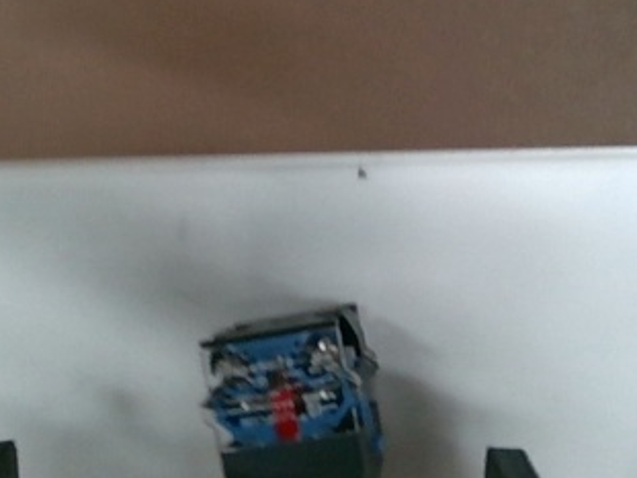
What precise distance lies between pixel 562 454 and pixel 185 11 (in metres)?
0.306

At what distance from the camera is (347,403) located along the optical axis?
0.185 metres

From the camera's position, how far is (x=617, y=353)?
0.646 feet

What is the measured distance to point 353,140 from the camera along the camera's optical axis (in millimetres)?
408

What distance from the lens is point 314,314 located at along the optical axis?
196mm

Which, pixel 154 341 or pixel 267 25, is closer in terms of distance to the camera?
pixel 154 341

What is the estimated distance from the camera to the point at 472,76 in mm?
392

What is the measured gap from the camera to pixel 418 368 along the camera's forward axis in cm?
20.3

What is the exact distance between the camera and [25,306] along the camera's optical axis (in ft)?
0.718

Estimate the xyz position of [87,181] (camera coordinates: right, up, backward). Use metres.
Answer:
(-0.060, 0.015, -0.206)

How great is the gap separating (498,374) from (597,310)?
1.12 inches

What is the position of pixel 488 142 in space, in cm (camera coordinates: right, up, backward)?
(8.5, 4.9, -39.5)

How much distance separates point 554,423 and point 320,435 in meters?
0.061

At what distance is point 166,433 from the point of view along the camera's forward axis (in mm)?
219

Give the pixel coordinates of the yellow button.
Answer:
(302, 468)

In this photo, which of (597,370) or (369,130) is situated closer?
(597,370)

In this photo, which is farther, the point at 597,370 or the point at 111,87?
the point at 111,87

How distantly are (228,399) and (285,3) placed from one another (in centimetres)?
26.9
